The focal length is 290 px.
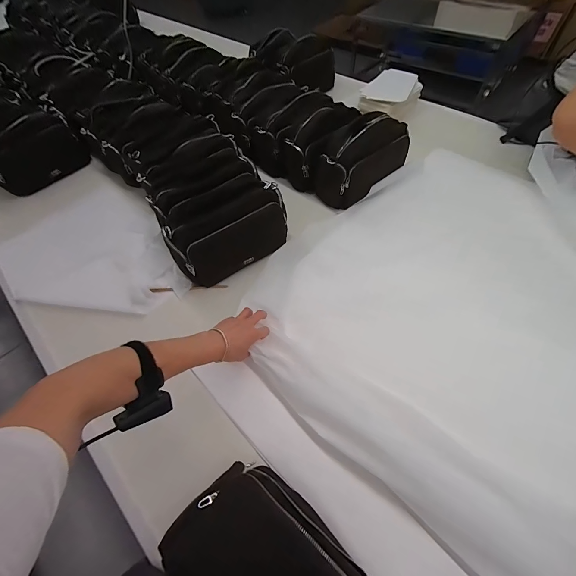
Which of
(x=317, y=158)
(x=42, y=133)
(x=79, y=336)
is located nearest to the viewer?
(x=79, y=336)

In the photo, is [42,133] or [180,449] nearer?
[180,449]

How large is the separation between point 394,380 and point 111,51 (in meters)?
1.606

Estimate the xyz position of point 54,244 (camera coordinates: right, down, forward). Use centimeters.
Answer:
(-56.9, -10.7, 69.8)

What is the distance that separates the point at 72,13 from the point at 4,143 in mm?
1299

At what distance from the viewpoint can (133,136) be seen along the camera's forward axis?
76.2cm

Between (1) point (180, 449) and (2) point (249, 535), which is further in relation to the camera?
(1) point (180, 449)

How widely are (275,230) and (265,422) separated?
0.408 meters

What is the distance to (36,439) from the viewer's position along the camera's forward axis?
8.86 inches

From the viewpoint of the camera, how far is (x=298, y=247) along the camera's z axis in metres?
0.696

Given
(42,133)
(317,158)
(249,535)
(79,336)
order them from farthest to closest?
1. (42,133)
2. (317,158)
3. (79,336)
4. (249,535)

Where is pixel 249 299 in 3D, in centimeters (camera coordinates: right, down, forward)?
(-8.2, 2.4, 60.7)

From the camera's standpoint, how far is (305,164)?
0.765 metres

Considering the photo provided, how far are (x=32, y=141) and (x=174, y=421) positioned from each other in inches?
37.01

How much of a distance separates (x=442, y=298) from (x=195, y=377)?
55.7 cm

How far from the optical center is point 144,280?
2.283ft

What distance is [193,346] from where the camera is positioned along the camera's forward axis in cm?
42.8

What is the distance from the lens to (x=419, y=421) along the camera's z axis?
50.3 centimetres

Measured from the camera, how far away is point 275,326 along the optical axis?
0.588 m

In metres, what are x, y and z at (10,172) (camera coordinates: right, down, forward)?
(-0.793, -0.329, 0.816)

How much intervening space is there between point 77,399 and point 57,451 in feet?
0.244

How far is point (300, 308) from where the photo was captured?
61.9 cm

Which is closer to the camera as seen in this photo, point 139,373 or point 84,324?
point 139,373
